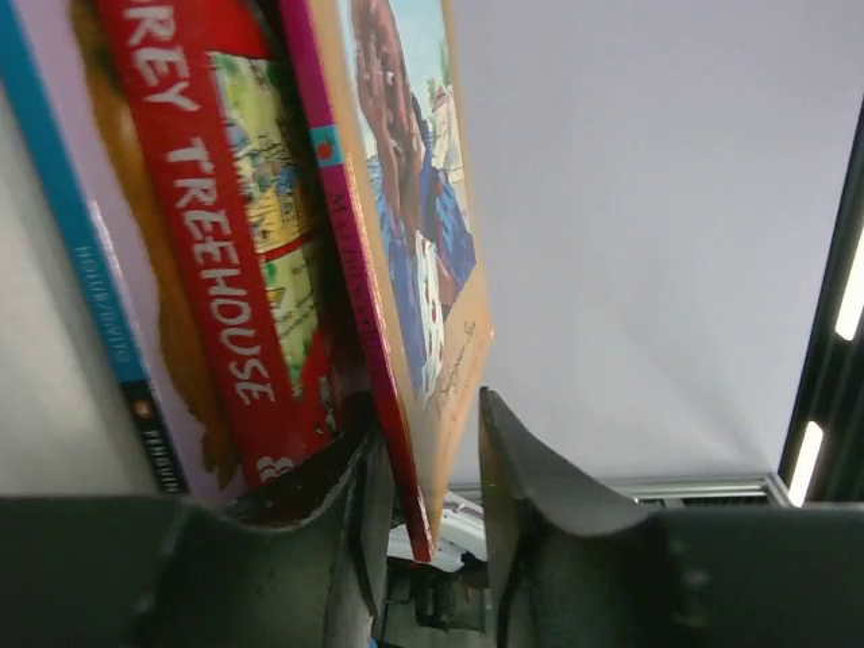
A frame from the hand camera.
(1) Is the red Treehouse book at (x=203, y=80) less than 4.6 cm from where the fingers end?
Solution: No
